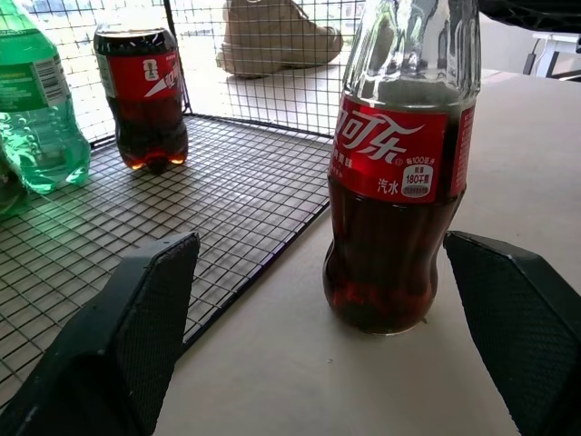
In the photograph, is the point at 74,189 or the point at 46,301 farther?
the point at 74,189

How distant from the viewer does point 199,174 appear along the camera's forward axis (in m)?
0.318

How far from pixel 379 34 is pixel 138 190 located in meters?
0.234

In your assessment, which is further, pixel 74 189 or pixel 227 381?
pixel 74 189

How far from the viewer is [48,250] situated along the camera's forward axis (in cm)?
23.0

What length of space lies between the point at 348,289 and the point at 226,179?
0.581 ft

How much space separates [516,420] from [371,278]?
89 mm

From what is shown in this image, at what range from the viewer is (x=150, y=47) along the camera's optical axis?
10.32 inches

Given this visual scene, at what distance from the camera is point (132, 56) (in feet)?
0.845

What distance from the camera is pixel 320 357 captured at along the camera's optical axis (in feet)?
0.551

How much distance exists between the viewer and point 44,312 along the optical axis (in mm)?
188

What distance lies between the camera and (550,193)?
0.925ft

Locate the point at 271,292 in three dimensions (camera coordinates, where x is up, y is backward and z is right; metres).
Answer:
(-0.042, -0.202, -0.011)

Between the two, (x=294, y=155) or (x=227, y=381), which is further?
(x=294, y=155)

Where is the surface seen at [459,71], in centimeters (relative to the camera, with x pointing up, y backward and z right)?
(4.9, -12.1, 5.7)

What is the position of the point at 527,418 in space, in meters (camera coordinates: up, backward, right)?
(-0.038, -0.067, 0.044)

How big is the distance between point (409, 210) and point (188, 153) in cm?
27.0

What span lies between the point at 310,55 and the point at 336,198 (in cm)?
57.8

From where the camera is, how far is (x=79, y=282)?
207 mm

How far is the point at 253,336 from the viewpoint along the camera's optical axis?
0.583ft

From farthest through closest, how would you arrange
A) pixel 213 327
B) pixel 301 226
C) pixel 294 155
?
pixel 294 155
pixel 301 226
pixel 213 327

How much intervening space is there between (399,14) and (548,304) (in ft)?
0.327

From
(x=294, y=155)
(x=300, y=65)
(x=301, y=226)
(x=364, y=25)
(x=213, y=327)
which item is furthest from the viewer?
(x=300, y=65)
